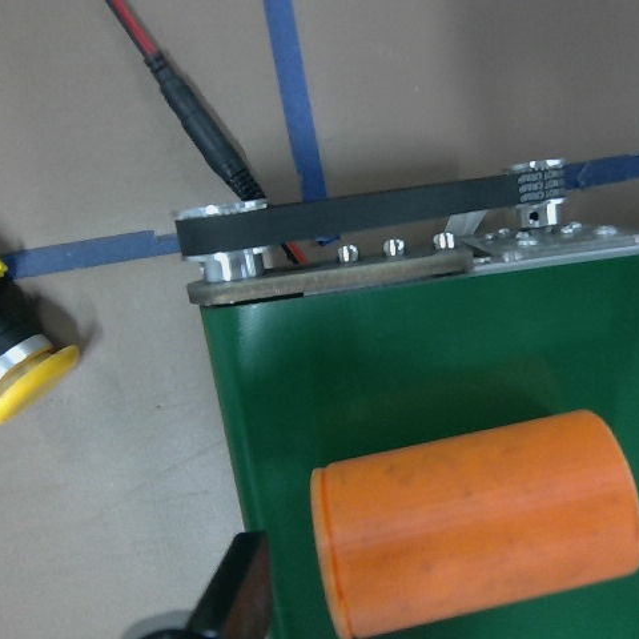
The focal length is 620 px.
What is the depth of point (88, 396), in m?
0.248
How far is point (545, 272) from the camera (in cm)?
17.9
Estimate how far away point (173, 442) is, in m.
0.255
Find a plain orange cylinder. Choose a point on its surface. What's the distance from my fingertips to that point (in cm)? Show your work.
Where the fingertips would meet: at (452, 543), depth ~ 16.0 cm
Plain orange cylinder: at (473, 522), depth ~ 15.3 cm
Ahead = object depth - fingertip depth = 15.3 - 16.0 = -0.7 cm
Right of the fingertips ~ 0.5 cm
Down from the fingertips ~ -0.8 cm
Distance = sqrt(ahead**2 + right**2 + down**2) = sqrt((-0.7)**2 + 0.5**2 + (-0.8)**2) = 1.2 cm
